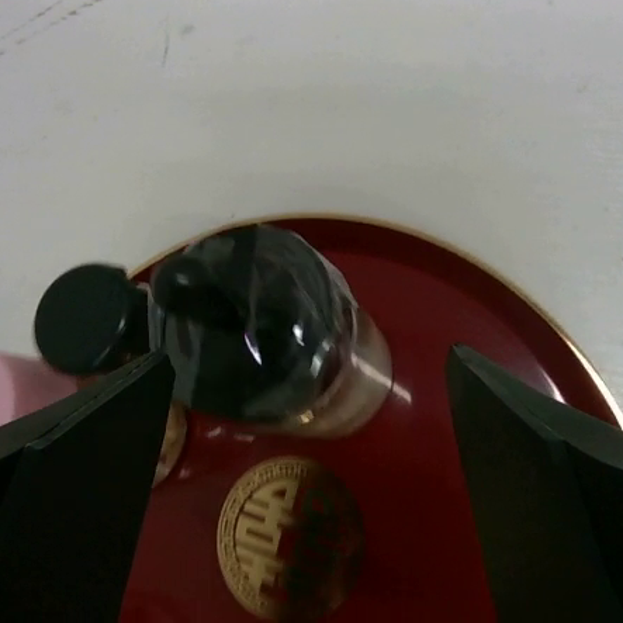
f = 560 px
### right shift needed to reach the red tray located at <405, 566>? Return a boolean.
True

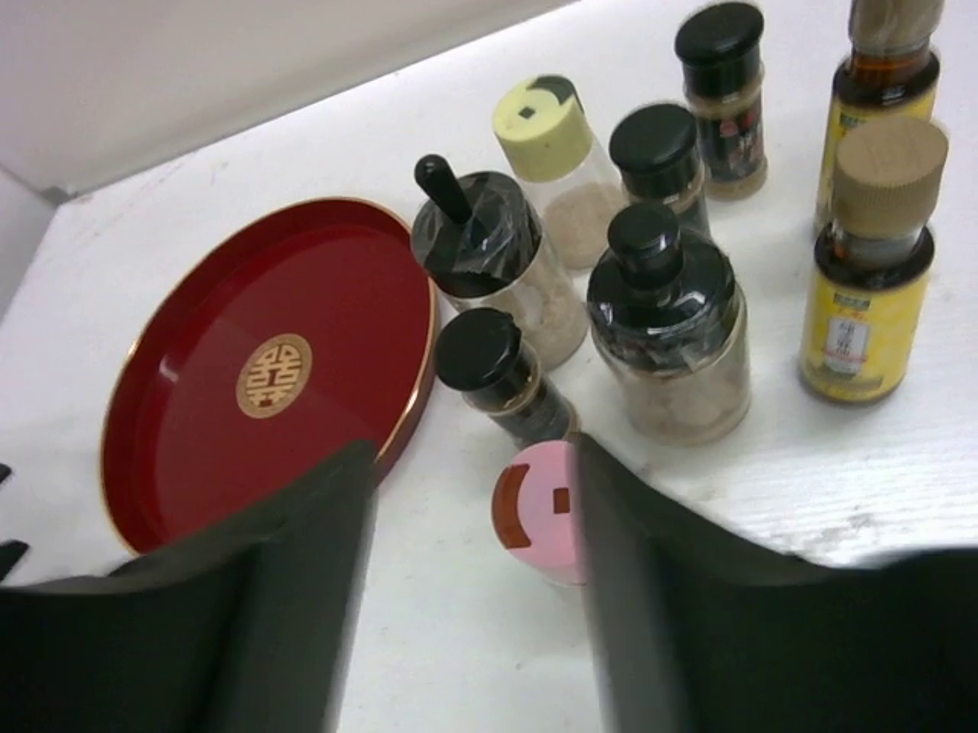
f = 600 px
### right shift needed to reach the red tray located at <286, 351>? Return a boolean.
False

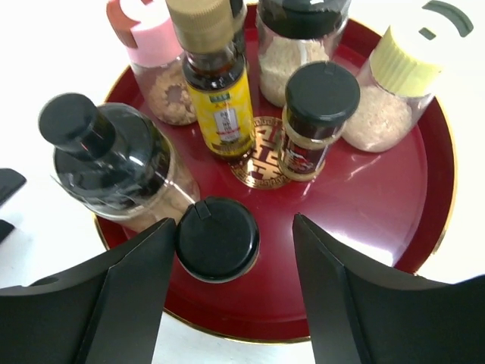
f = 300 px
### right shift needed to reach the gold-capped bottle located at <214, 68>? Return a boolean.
False

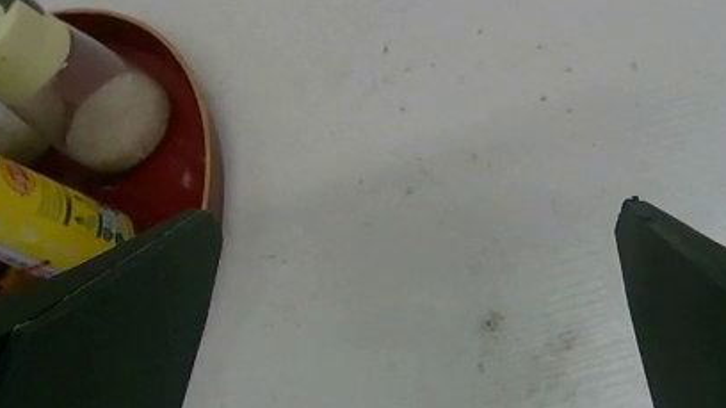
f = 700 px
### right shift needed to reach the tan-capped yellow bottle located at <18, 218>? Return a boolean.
False

